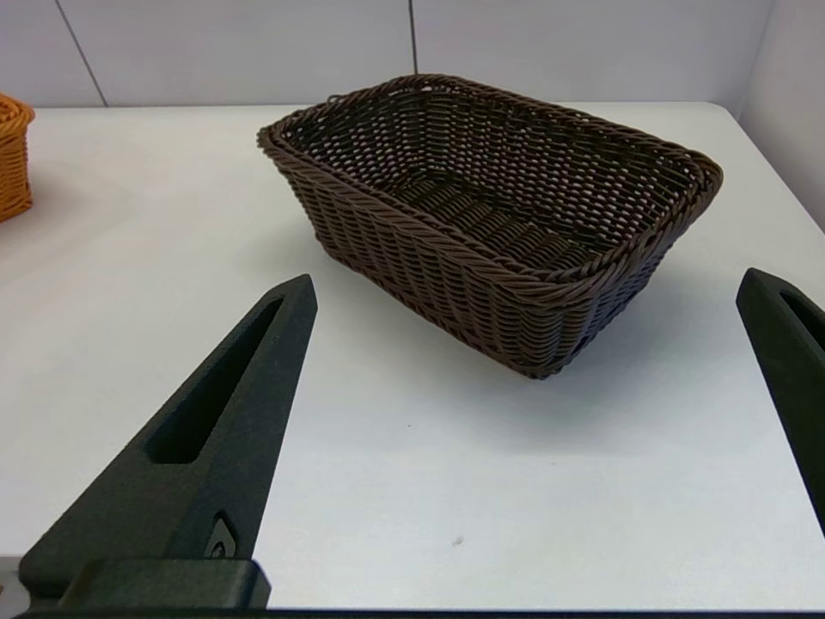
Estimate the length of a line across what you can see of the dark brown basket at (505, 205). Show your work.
True size ~ 21.0 cm
Edges: (401, 300), (528, 98)
Size in the image = sqrt((528 - 401)**2 + (300 - 98)**2) = 239 px
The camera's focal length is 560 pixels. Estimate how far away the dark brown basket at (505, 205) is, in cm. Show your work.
Distance = focal length * true size / size in the image = 560 * 21.0 / 239 = 49.2 cm
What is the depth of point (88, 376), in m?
0.41
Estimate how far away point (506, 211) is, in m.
0.54
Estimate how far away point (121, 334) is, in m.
0.44
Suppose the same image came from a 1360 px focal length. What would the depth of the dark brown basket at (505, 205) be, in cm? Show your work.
Distance = focal length * true size / size in the image = 1360 * 21.0 / 239 = 119.5 cm
